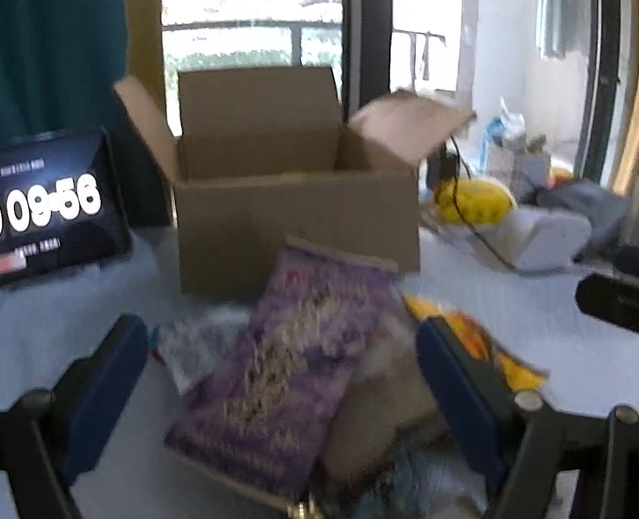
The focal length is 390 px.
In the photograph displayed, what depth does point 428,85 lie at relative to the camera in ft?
7.130

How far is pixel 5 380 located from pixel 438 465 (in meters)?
0.375

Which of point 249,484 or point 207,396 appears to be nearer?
point 249,484

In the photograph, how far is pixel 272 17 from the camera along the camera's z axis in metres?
1.724

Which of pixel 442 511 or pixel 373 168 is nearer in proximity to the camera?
pixel 442 511

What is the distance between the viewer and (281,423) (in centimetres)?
21.3

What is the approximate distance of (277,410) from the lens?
22.0 cm

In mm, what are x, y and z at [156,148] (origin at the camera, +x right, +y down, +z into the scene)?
(-166, -112, 360)

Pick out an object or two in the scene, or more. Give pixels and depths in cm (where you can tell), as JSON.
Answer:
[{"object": "tablet clock", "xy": [30, 216], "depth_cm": 37.2}, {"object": "open cardboard box", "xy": [294, 216], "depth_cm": 38.2}, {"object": "yellow packet", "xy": [488, 353]}, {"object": "purple packet", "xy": [288, 378], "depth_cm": 23.8}]

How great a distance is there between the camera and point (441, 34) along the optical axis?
6.585 ft

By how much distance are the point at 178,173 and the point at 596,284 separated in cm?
43.1

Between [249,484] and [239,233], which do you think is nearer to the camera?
[249,484]

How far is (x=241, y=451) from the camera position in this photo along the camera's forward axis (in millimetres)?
203

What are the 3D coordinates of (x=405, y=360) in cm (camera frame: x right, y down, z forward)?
(6.0, 6.9, 25.4)

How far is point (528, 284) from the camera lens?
452 millimetres

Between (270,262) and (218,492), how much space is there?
0.227 metres

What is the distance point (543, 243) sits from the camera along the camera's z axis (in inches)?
16.56

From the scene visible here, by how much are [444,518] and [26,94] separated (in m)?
0.614
